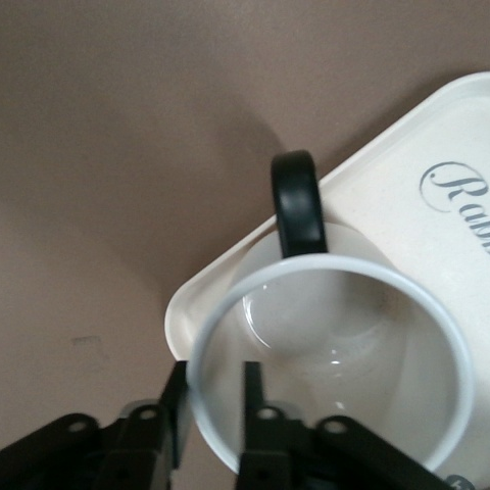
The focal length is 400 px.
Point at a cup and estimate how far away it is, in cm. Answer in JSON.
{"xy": [348, 337], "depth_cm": 21.6}
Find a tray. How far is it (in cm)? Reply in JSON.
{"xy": [455, 191], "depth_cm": 19.2}
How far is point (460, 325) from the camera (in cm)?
21.0
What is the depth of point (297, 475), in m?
0.106
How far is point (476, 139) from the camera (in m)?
0.185
